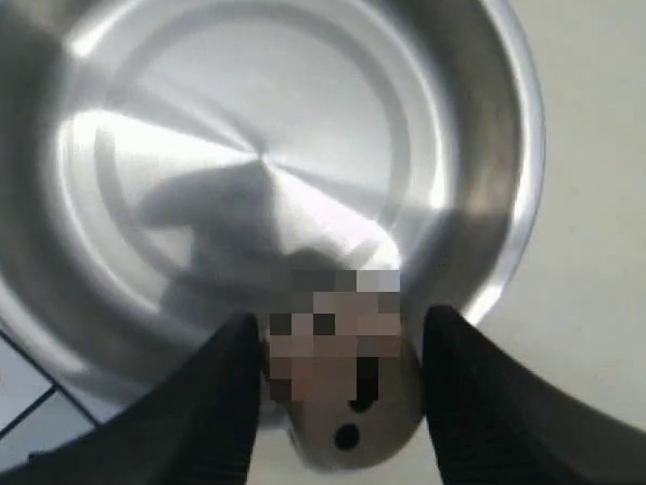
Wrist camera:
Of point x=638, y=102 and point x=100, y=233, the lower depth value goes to point x=100, y=233.
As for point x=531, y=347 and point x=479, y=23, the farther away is point x=531, y=347.
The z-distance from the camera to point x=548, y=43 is 21.4 centimeters.
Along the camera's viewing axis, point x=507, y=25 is 16.3 centimeters out.
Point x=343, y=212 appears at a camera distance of 20.5 centimeters.
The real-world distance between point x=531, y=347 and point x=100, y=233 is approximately 17.5 centimeters.
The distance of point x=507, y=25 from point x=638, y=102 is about 9.4 centimeters.
